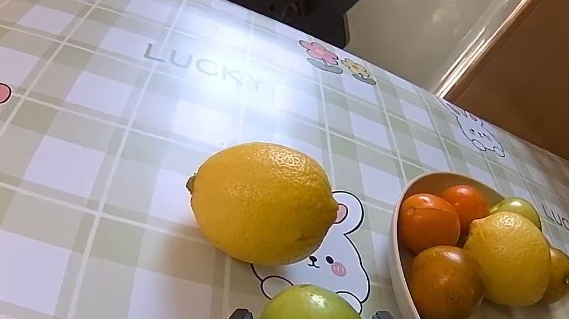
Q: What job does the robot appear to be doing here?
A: It appears to be picking up fruit, perhaps to put it in the bowl.
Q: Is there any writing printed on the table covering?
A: Yes, there is.
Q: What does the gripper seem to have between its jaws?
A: It seems to have a round, yellow-green fruit between its jaws.
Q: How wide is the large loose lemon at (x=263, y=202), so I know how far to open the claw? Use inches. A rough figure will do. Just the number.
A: 2
